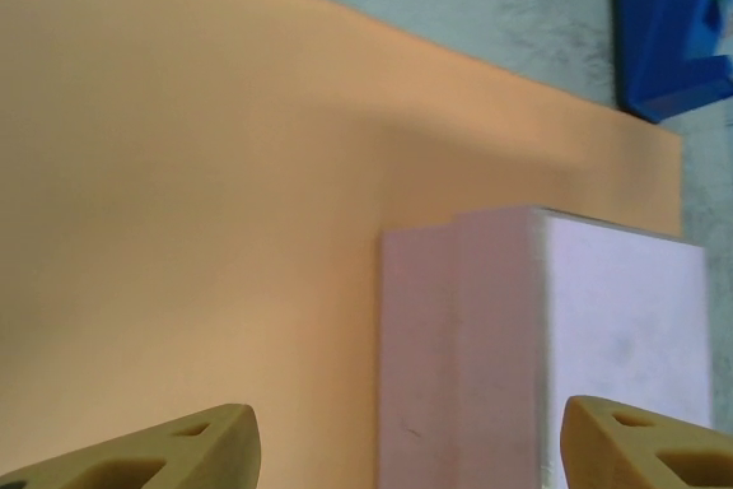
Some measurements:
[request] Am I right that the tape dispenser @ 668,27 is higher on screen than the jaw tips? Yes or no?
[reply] Yes
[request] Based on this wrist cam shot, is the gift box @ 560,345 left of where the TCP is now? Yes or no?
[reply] No
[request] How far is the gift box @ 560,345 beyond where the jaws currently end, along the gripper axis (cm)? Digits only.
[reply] 4.2
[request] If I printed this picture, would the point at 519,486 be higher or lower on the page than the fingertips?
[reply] Lower
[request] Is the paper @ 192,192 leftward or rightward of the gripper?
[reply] left
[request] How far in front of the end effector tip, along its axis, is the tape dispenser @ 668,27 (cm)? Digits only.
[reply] 28.0
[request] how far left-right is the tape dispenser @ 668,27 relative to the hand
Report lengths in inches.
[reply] right: 6.7
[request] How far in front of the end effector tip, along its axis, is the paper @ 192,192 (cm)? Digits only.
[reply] 6.1
